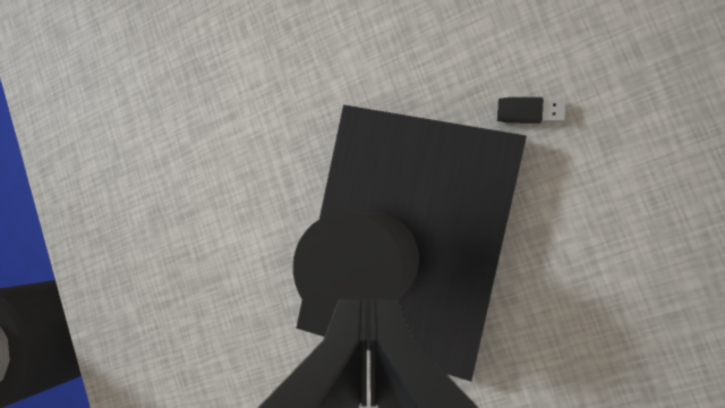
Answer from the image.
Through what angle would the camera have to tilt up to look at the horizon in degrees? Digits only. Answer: 75
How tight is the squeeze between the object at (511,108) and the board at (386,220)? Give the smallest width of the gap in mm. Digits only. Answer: 7
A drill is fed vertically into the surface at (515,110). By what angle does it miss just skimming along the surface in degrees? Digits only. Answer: 88
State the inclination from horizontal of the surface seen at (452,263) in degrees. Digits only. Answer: 0
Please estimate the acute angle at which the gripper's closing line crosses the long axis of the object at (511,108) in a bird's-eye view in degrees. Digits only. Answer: 4
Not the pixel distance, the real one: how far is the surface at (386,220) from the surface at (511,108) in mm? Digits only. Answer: 100
